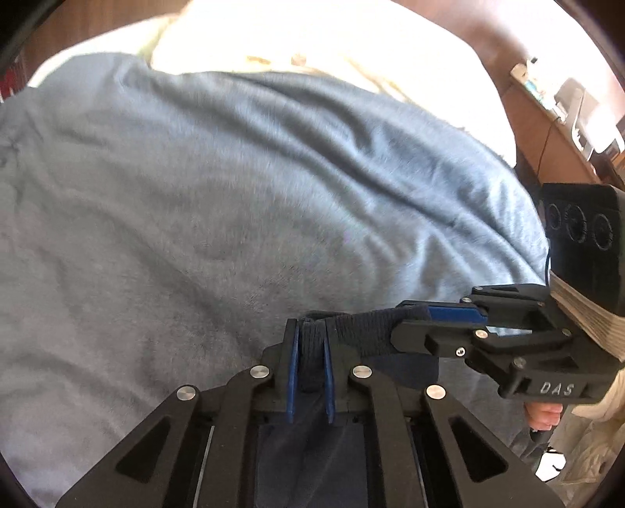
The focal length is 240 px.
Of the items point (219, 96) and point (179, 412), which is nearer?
point (179, 412)

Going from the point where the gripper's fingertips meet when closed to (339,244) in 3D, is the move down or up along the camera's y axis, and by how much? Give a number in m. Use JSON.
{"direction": "up", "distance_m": 0.052}

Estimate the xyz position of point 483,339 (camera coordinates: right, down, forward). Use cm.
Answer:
(7.1, 3.0, 7.7)

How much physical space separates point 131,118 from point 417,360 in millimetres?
322

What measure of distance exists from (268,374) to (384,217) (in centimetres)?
18.4

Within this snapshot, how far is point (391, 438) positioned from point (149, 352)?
5.67 inches

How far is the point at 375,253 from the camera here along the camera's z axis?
199mm

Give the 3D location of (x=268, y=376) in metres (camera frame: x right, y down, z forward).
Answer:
(-0.013, 0.035, 0.070)

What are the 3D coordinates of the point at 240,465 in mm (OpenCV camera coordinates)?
(-14, 40, 35)

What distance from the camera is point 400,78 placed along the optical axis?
0.240 meters

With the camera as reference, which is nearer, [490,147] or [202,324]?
[202,324]

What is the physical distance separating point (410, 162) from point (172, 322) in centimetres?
26.6

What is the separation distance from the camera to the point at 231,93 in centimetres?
18.6

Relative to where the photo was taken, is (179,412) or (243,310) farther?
(243,310)

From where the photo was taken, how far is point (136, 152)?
159 millimetres

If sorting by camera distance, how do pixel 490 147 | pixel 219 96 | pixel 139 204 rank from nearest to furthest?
pixel 139 204, pixel 219 96, pixel 490 147

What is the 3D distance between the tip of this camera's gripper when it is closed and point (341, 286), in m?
0.057

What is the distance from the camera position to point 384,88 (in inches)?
10.16

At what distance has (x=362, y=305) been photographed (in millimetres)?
178

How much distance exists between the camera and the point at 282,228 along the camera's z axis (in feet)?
0.588

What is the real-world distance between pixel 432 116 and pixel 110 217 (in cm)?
38.6

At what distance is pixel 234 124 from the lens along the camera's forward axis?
0.194 meters

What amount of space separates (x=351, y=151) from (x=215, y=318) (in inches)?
7.37

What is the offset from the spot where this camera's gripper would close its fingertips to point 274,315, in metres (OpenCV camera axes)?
(-0.023, -0.003, 0.021)

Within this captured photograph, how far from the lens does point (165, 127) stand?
0.582 ft

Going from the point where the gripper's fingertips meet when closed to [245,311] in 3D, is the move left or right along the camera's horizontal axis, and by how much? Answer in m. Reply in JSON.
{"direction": "left", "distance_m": 0.041}

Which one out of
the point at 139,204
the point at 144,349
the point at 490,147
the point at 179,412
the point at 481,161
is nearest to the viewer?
the point at 179,412
